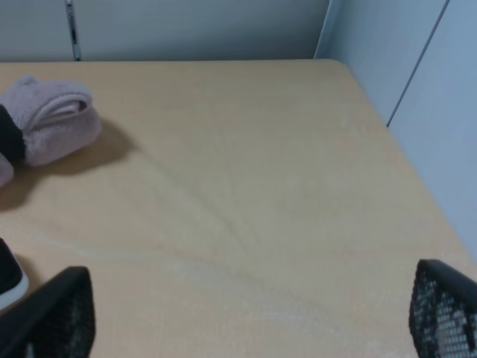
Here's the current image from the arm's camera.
The TCP must translate sideways to align with the block near [8, 278], by 18.6 cm to the left.
The camera is separated from the block near [8, 278] by 37.7 cm.
